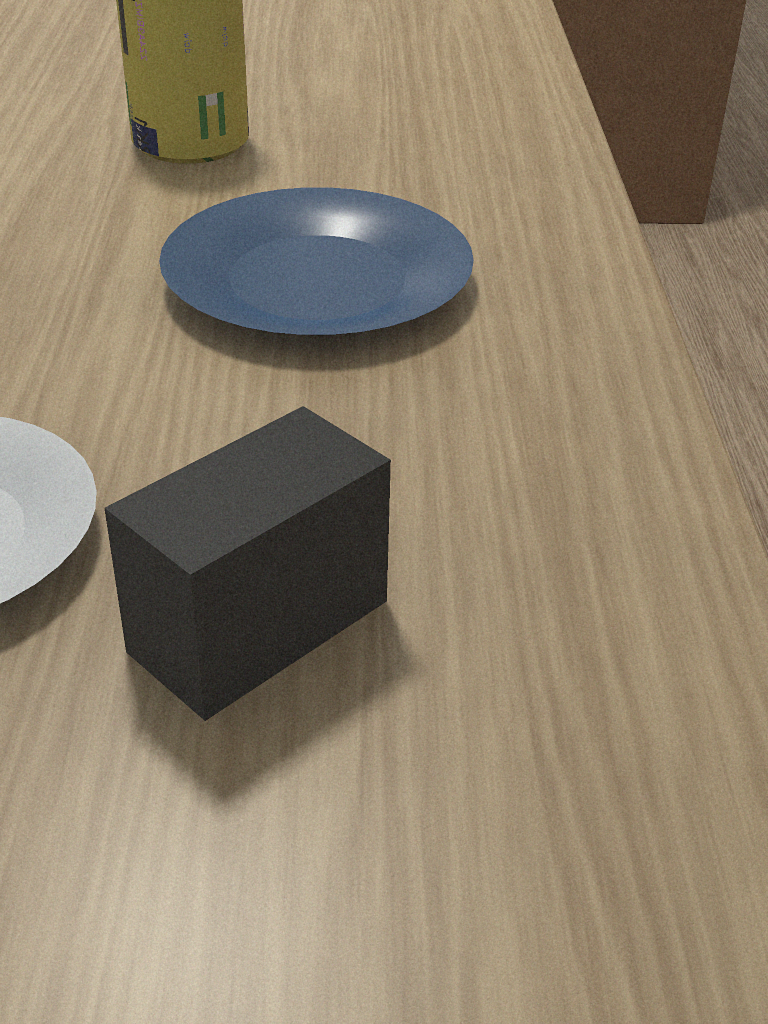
How far off is the block at (251,557) from whoever took this picture?
[1] 46.8 cm
[2] 25.4 cm
Answer: 1
Judging from the image, how far is the block at (251,557) from the plate at (316,261)?
[1] 35.7 cm
[2] 23.6 cm
Answer: 1
For this image, determine the depth of the point at (765,73).
[1] 289.3 cm
[2] 153.1 cm
[3] 81.0 cm
[4] 42.9 cm
Answer: 1
The point at (155,233) — depth?
[1] 860.3 cm
[2] 179.0 cm
[3] 392.4 cm
[4] 81.6 cm
Answer: 4
Is it the case that the point at (767,631) is closer to the camera than the plate at (316,261)?
[1] Yes
[2] No
Answer: 1
From this vantage point, how far off is the point at (209,304)?
[1] 71.7 cm
[2] 50.5 cm
Answer: 1
Looking at this photo, what's the depth of the point at (141,479)?
[1] 100.0 cm
[2] 61.5 cm
[3] 162.7 cm
[4] 37.8 cm
Answer: 2
nearer the camera? the point at (158,541) or the point at (362,589)
[1] the point at (158,541)
[2] the point at (362,589)
Answer: 1
